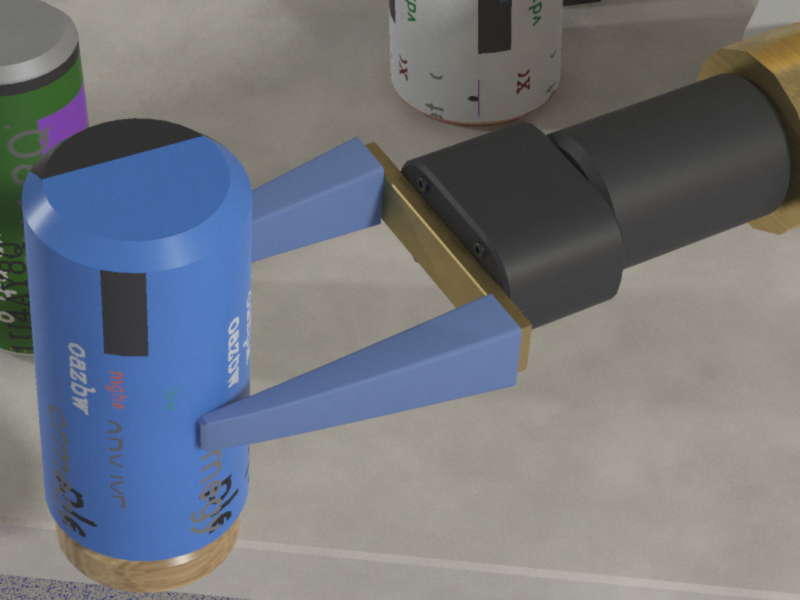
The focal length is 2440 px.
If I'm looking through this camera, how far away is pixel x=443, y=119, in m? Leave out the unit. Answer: 1.039
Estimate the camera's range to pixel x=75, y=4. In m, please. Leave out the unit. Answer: 1.122
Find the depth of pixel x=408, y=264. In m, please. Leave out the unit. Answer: 0.972
